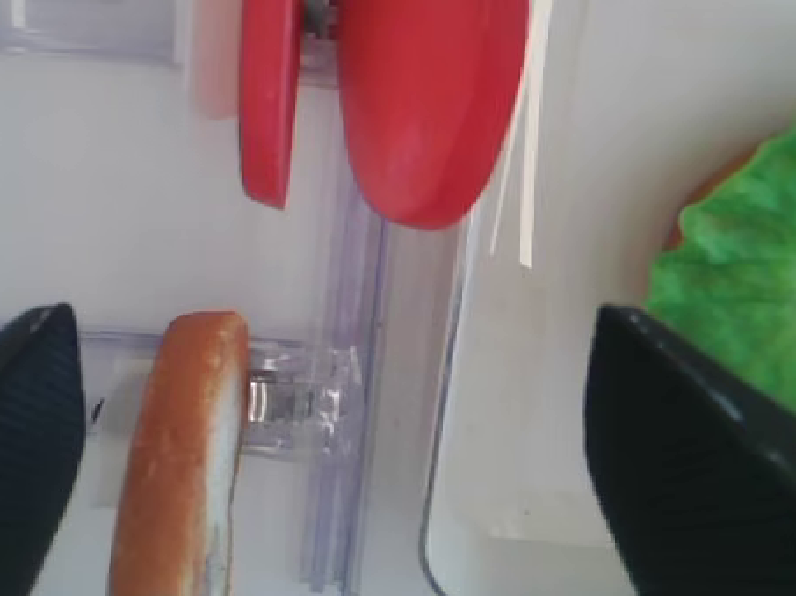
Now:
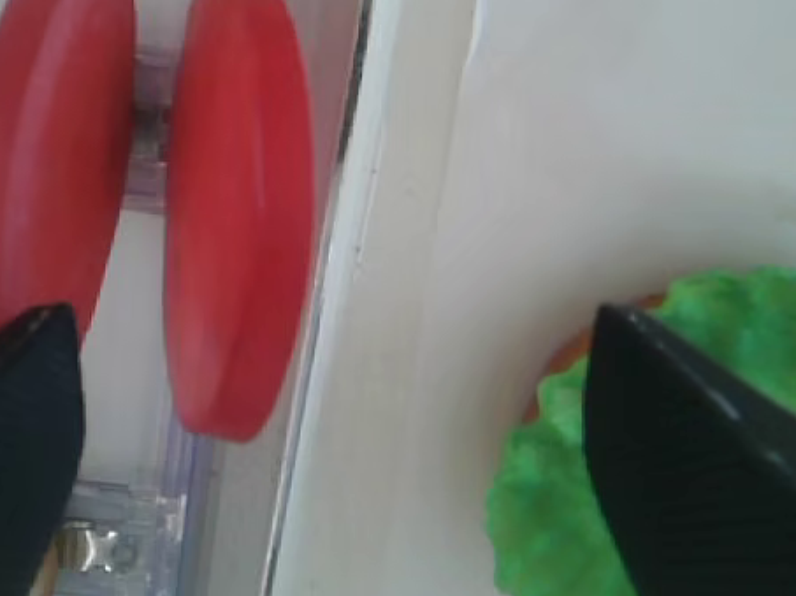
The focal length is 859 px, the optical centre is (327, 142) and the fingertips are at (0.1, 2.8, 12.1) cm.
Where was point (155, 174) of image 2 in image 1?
[324, 51]
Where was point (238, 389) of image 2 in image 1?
[454, 178]
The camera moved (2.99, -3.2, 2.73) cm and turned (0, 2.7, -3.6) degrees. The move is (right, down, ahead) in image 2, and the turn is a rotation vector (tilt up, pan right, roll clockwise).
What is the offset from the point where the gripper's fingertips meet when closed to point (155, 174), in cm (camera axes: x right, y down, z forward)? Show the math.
In image 1: (324, 51)
Lens distortion: small
Corrected for the turn = (324, 51) rotated by (0, -2.7, 3.6) degrees = (289, 50)
Shift in x = 289 - 155 = 134 px
Pixels from centre = 289 - 327 = -38 px
Depth = (focal length × move right - pixels from centre × move ahead) / shift = (859 × 2.99 - (-38) × 2.73) / 134 = (2568.41 - (-103.74)) / 134 = 2672.15 / 134 = 19.9 cm
Right of the camera = (x - centre x) × depth / focal length = (155 - 327) × 19.9 / 859 = -4.0 cm
Down from the camera = (y - centre y) × depth / focal length = (174 - 142) × 19.9 / 859 = 0.7 cm
From the fingertips = (right, down, depth) - fingertips = (-4.0, 0.7, 19.9) - (0.1, 2.8, 12.1) = (-4.1, -2.1, 7.8) cm
Would the fingertips close on that exact spot? no
